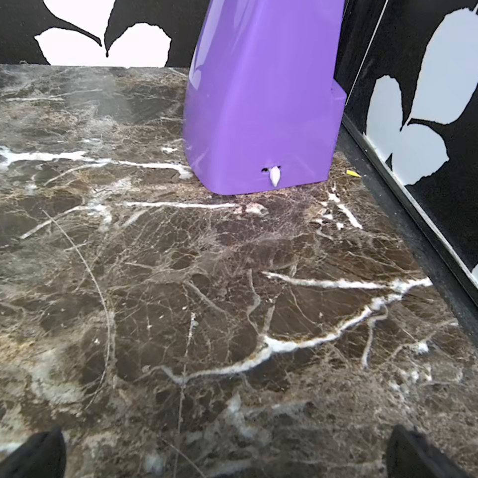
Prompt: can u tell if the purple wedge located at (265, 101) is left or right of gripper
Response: right

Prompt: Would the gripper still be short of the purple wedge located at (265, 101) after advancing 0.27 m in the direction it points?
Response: no

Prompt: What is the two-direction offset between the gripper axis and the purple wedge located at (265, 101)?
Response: right by 0.025 m and up by 0.074 m

